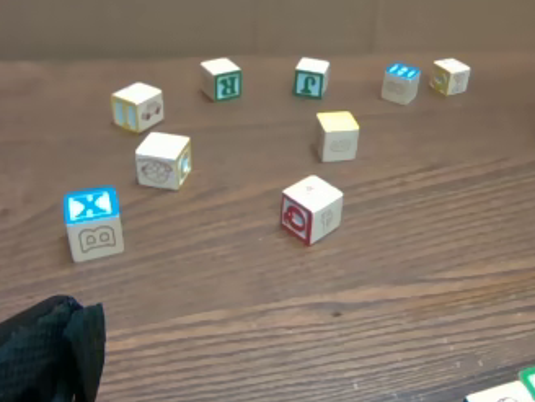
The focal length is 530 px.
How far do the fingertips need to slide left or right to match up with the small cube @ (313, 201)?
left by 21 mm
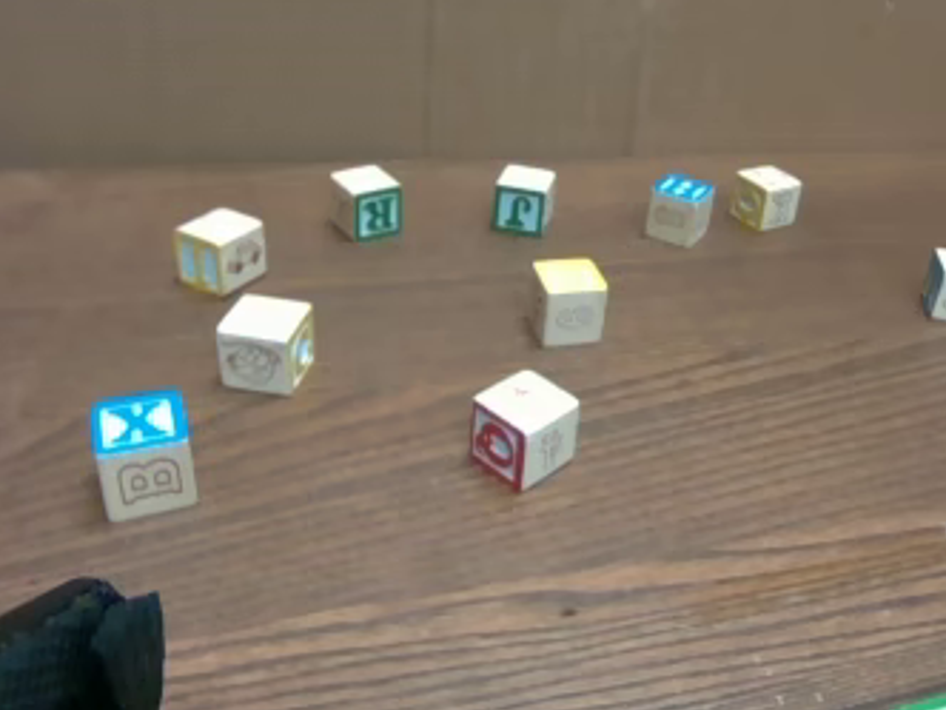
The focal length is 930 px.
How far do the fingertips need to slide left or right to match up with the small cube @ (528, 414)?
left by 21 mm
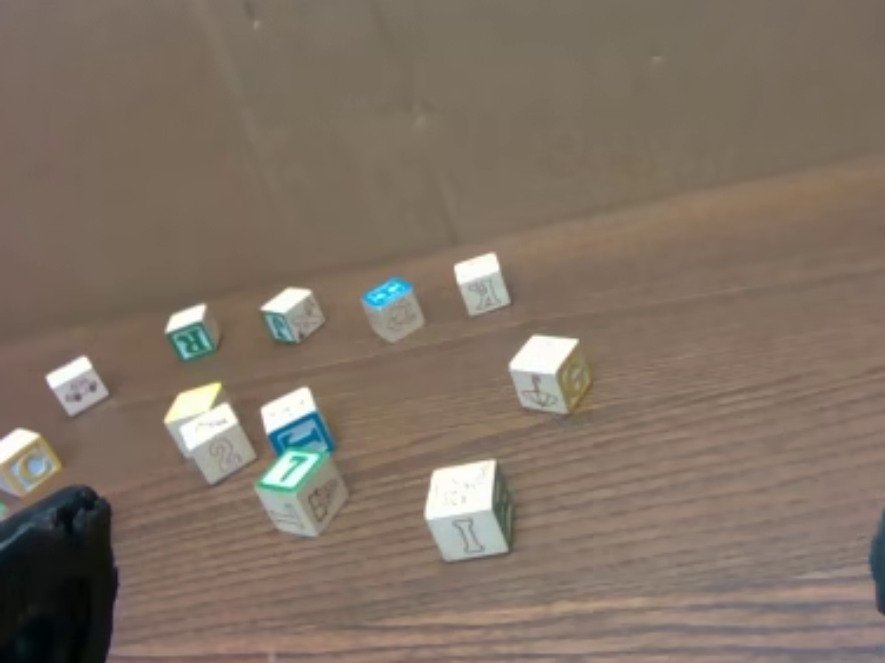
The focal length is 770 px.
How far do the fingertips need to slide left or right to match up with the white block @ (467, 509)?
left by 20 mm
